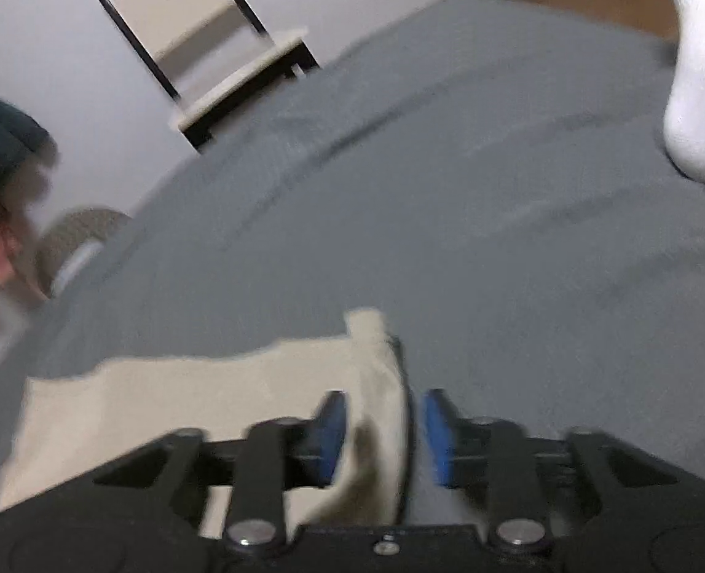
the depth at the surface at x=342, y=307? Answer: About 223 millimetres.
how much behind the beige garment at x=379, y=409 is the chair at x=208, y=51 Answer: About 1132 millimetres.
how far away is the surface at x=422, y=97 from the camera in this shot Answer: About 316 millimetres.
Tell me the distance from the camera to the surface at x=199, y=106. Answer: About 1034 millimetres.
